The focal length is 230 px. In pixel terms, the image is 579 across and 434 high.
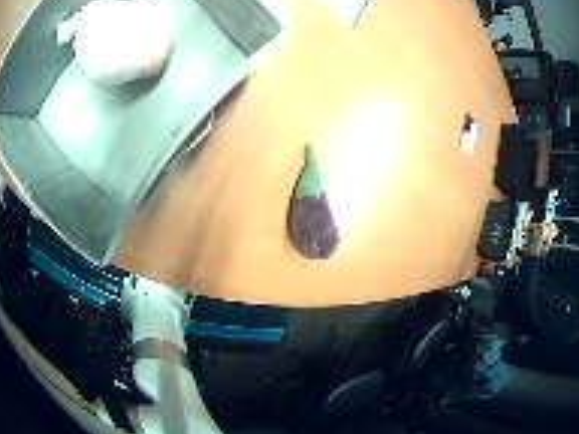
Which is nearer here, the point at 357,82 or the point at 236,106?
the point at 236,106

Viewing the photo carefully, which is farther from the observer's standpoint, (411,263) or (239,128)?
(411,263)

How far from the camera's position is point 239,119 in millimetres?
361

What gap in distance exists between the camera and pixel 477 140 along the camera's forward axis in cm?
74.9

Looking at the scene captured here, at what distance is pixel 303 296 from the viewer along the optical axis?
0.55 m

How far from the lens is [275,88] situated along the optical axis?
14.25 inches

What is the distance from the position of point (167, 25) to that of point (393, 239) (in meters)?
0.72

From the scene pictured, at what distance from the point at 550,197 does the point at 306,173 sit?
2.01 m

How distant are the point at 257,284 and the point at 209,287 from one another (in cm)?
9.5

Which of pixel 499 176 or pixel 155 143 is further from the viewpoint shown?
pixel 499 176

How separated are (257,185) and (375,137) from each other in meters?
0.30

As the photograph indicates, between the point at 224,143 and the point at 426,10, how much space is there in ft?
2.46

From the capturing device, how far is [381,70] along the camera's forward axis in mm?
430

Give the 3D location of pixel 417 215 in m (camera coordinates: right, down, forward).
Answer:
(0.396, 0.019, 0.659)

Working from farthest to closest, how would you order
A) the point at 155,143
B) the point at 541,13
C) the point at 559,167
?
the point at 559,167 → the point at 541,13 → the point at 155,143

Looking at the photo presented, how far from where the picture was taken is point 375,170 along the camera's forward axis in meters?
0.52

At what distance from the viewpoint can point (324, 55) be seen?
1.206ft

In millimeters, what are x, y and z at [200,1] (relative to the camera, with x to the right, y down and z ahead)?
(-166, -296, 235)

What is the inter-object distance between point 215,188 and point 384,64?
478mm

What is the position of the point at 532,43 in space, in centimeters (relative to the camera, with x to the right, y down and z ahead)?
(320.9, -197.9, 116.6)

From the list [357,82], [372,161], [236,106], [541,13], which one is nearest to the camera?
[236,106]

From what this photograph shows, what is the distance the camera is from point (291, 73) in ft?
1.18

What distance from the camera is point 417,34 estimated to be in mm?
431
